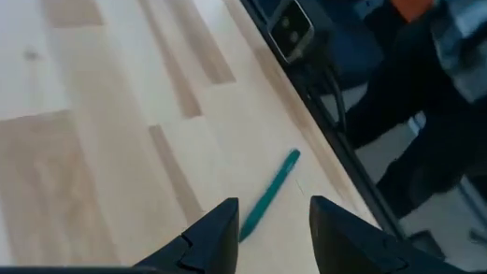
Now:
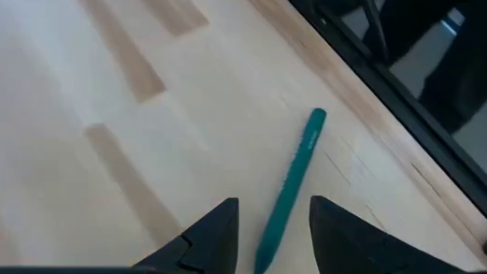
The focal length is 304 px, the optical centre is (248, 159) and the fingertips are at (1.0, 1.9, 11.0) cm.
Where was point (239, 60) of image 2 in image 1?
[251, 108]
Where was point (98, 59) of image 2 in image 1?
[162, 85]
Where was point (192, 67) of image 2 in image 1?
[221, 105]
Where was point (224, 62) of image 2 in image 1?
[241, 107]
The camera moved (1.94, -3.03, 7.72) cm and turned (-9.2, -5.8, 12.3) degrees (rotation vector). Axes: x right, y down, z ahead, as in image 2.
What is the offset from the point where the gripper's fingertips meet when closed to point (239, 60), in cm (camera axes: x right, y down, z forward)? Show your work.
Match in image 1: (251, 108)
Lens distortion: small
Corrected for the turn = (251, 108) rotated by (9.2, 5.8, -12.3) degrees = (266, 53)
Disparity in x = 266 - 239 = 27 px
Pixels from centre = 266 - 248 = 18 px
Depth = (focal length * move right - pixels from centre * move ahead) / disparity = (304 * 1.94 - 18 * 7.72) / 27 = (589.76 - 138.96) / 27 = 450.8 / 27 = 16.7 cm
Right of the camera = (x - centre x) * depth / focal length = (239 - 248) * 16.7 / 304 = -0.5 cm
Down from the camera = (y - centre y) * depth / focal length = (60 - 159) * 16.7 / 304 = -5.4 cm
Offset = (right, down, depth) - fingertips = (-0.5, -5.4, 16.7) - (1.0, 1.9, 11.0) = (-1.5, -7.3, 5.7) cm
Is that point where the fingertips would close? no
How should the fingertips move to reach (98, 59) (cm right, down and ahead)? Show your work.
Match in image 1: (162, 85)
Lens distortion: small
Corrected for the turn = (162, 85) rotated by (9.2, 5.8, -12.3) degrees = (172, 52)
Disparity in x = 172 - 98 = 74 px
Pixels from centre = 172 - 248 = -76 px
Depth = (focal length * move right - pixels from centre * move ahead) / disparity = (304 * 1.94 - (-76) * 7.72) / 74 = (589.76 - (-586.72)) / 74 = 1176.48 / 74 = 15.9 cm
Right of the camera = (x - centre x) * depth / focal length = (98 - 248) * 15.9 / 304 = -7.8 cm
Down from the camera = (y - centre y) * depth / focal length = (59 - 159) * 15.9 / 304 = -5.2 cm
Offset = (right, down, depth) - fingertips = (-7.8, -5.2, 15.9) - (1.0, 1.9, 11.0) = (-8.8, -7.1, 4.9) cm
Is that point where the fingertips would close? no
